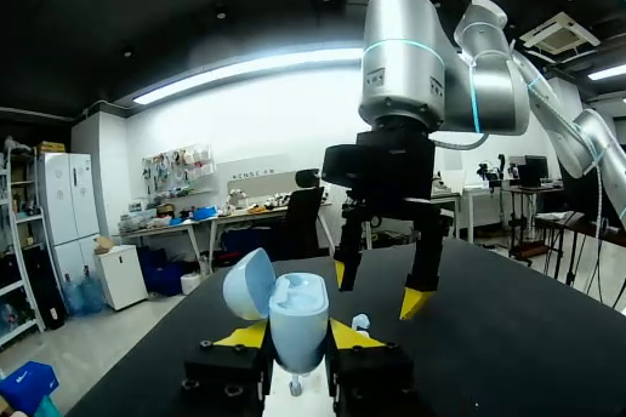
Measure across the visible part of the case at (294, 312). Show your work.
True size ≈ 5.2 cm
Edges: (244, 258), (323, 344)
Size in pixels = √((323 - 244)² + (344 - 258)²) = 117 px
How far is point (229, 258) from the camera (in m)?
2.667
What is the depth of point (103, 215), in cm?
265.0
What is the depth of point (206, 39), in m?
2.398
